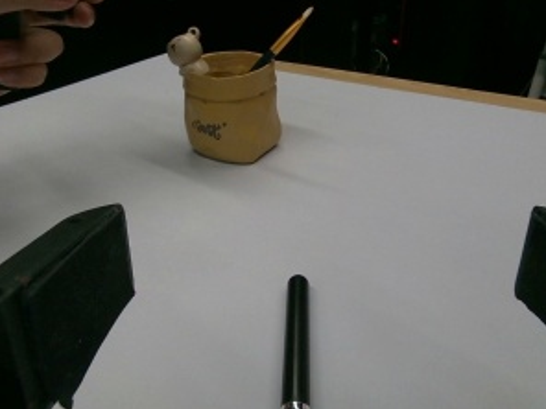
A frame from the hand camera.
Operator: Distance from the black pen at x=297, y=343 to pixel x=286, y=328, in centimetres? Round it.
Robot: ~1 cm
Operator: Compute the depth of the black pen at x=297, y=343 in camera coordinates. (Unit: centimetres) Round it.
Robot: I'd say 18 cm.
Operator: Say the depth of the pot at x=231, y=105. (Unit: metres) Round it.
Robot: 0.31 m or so.
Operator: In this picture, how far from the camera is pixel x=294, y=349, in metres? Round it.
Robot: 0.18 m, roughly.
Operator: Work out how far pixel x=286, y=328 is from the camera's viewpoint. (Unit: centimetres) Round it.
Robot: Roughly 19 cm.
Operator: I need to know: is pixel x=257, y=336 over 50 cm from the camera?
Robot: No
